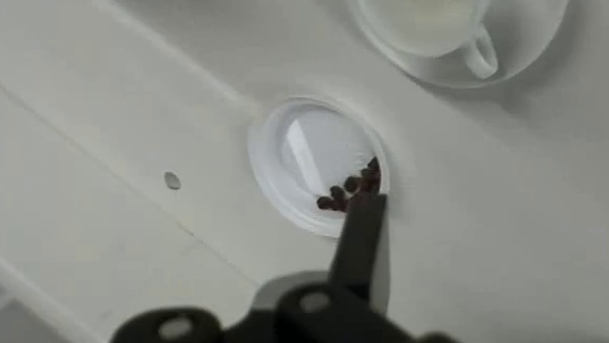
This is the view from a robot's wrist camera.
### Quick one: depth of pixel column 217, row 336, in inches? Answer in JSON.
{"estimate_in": 4.4}

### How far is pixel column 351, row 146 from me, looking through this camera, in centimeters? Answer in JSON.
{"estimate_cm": 47.1}

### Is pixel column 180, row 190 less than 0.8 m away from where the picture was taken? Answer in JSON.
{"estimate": true}

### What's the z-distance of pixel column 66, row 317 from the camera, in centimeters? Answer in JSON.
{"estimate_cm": 52.0}

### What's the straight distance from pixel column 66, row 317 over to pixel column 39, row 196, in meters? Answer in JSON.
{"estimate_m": 0.094}

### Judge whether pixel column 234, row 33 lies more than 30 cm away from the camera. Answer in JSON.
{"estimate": true}

